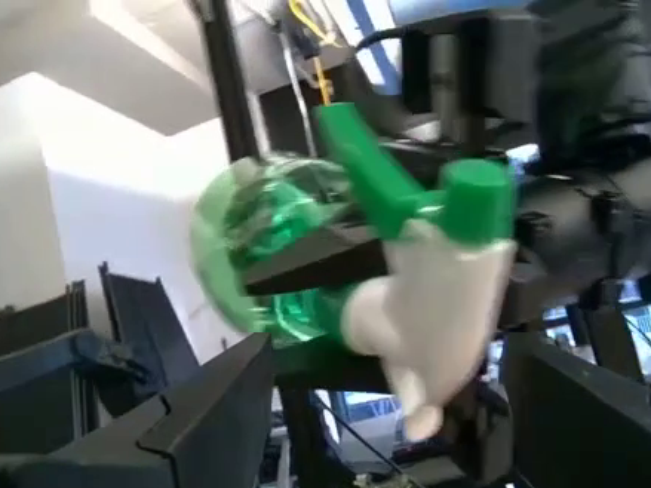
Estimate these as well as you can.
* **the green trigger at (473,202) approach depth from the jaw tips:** 0.5 cm
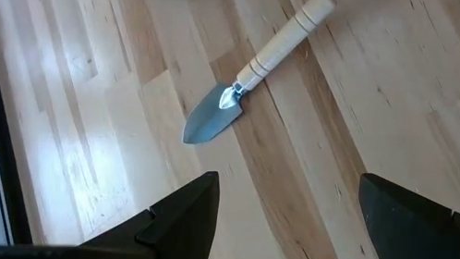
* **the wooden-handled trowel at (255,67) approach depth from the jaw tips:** 14.4 cm
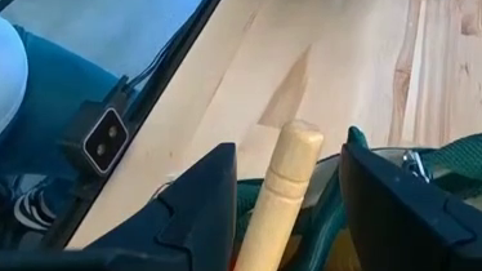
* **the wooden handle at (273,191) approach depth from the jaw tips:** 3.4 cm
